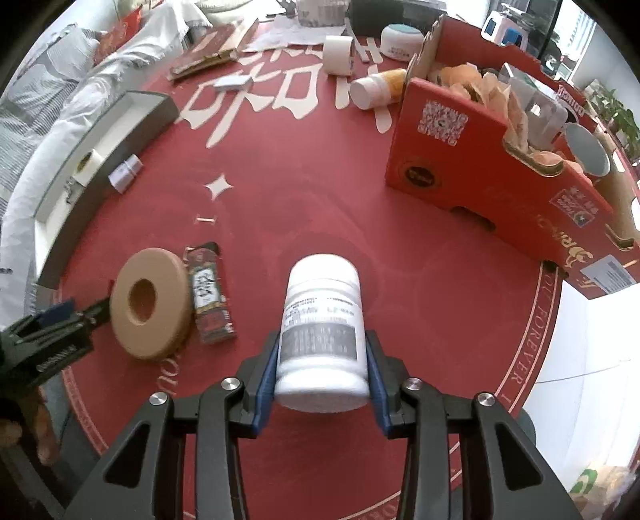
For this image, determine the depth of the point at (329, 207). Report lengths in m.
approx. 0.168 m

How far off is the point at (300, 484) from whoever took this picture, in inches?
approx. 4.6 in

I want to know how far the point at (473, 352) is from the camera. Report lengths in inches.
approx. 5.3 in

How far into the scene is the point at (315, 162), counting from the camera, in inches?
approx. 7.1 in

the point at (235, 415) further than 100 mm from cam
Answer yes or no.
no

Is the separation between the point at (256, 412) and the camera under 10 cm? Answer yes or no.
yes

